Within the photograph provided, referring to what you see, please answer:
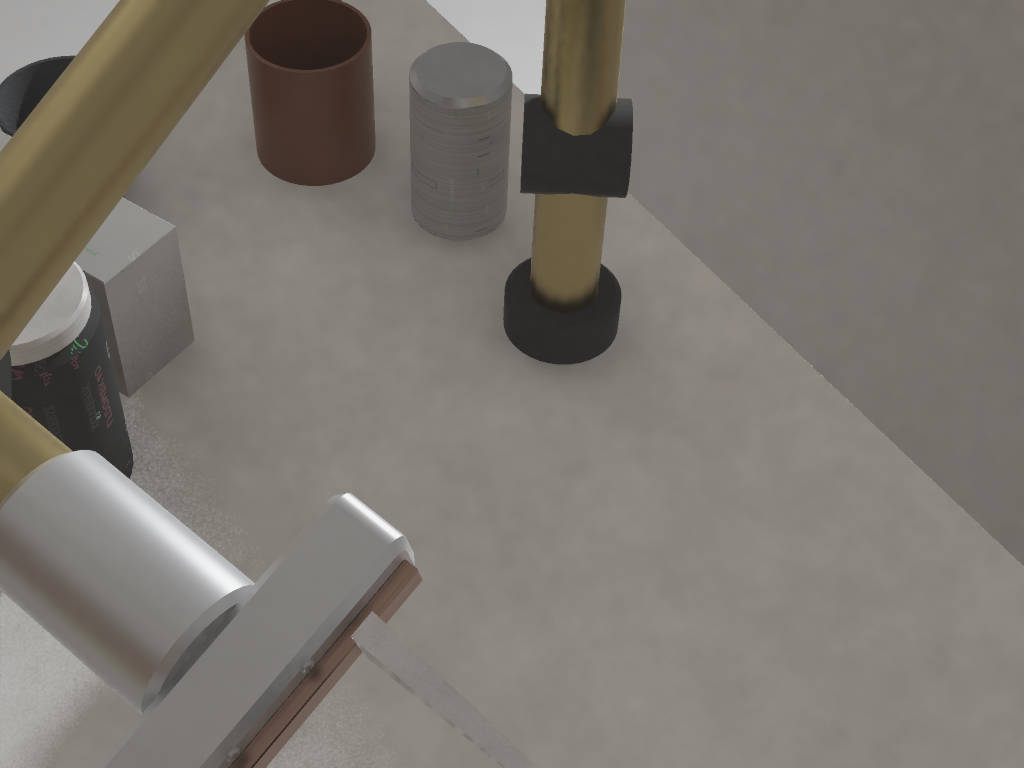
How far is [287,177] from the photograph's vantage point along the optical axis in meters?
1.125

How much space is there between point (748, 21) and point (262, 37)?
47.1 cm

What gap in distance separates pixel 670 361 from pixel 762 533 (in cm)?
14.2

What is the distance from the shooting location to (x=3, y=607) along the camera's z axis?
2.916 ft

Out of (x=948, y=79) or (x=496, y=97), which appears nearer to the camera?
(x=496, y=97)

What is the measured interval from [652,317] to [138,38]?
1.750ft

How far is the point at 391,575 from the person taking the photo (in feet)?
1.667

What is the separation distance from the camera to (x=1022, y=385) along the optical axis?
4.194 ft

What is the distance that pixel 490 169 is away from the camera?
1.051m

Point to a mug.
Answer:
(317, 104)

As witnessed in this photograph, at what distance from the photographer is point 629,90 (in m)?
1.587

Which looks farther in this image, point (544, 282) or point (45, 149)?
point (544, 282)

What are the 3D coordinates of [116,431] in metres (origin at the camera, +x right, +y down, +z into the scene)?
(-0.223, 0.027, 0.907)

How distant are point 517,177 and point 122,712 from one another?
0.481m

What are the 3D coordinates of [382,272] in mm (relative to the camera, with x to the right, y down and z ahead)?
(-86, -74, 1072)

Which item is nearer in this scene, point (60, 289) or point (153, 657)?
point (153, 657)

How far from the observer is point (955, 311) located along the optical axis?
131.0 centimetres

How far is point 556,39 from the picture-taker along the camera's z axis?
2.871ft
